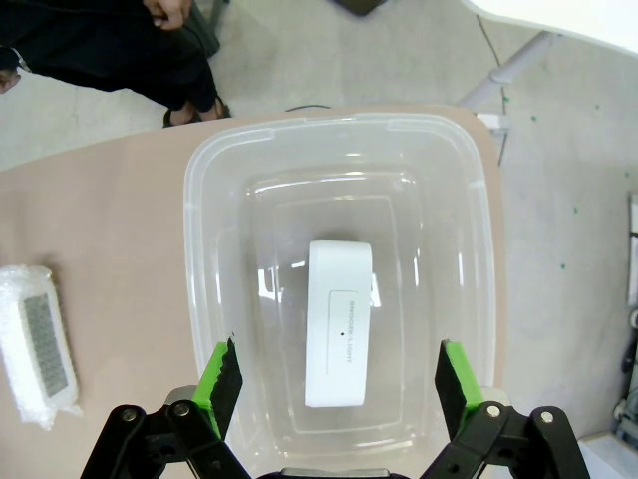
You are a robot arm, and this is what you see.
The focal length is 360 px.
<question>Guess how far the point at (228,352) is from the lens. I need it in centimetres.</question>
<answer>12.9</answer>
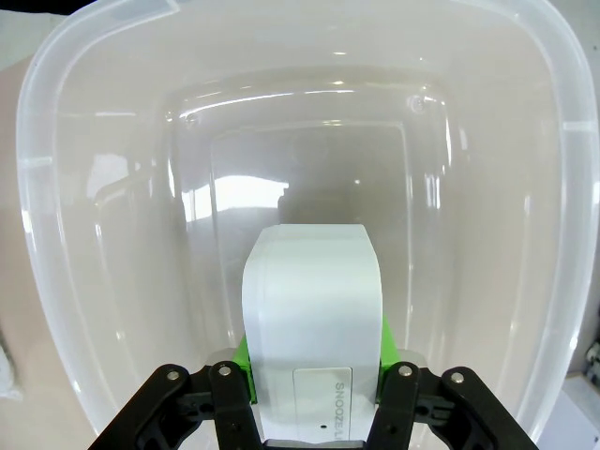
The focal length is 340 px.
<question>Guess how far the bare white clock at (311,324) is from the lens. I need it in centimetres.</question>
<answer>10.2</answer>
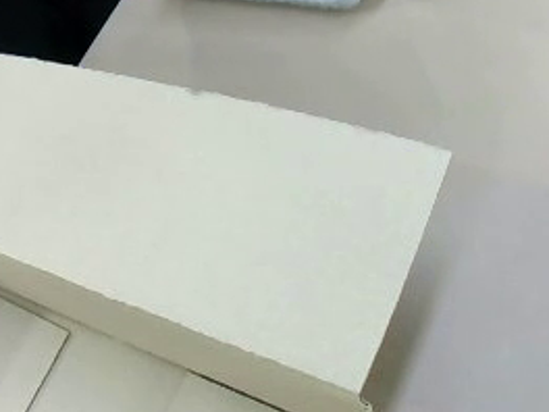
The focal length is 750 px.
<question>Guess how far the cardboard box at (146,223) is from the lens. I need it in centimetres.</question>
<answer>37.2</answer>
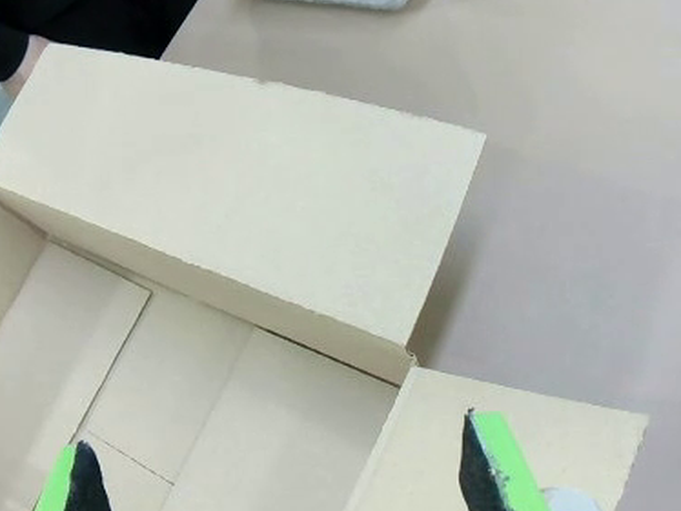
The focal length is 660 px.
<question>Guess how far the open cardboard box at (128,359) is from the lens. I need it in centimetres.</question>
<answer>46.2</answer>
